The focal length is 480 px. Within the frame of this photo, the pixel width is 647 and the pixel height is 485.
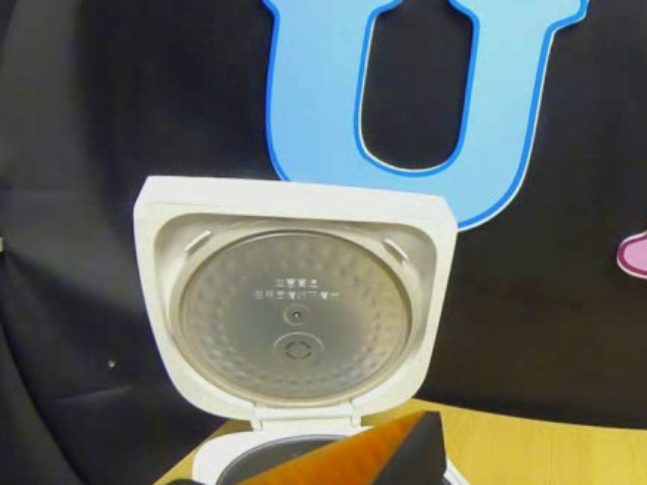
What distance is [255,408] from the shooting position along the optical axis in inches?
17.29

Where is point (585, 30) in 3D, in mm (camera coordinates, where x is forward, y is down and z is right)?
(343, -225, 221)

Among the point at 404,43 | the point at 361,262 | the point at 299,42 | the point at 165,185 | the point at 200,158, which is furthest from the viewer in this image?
the point at 200,158

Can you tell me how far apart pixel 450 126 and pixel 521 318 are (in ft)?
0.904

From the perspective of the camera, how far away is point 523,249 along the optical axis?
475mm

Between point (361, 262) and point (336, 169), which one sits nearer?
point (361, 262)

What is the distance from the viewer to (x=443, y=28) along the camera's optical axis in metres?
0.403

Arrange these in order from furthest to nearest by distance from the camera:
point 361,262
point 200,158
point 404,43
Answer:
1. point 200,158
2. point 404,43
3. point 361,262

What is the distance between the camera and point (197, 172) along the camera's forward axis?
604mm

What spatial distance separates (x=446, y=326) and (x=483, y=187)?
0.735 feet

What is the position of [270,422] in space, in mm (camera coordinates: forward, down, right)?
(447, 195, -70)

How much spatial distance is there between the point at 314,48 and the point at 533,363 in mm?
508

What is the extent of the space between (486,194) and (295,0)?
31.4cm

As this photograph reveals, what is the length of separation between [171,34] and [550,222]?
1.751ft

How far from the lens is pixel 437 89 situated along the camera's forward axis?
0.432 m

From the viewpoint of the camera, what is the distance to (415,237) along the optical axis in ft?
1.193

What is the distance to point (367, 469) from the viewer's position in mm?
117

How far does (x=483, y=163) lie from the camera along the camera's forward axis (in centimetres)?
44.3

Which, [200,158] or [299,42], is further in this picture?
[200,158]

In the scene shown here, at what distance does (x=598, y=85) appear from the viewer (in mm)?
359

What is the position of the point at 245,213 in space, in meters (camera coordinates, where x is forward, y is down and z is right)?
(0.333, -0.021, -0.056)

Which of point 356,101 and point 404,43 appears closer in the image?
point 404,43

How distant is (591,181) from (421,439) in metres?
0.384
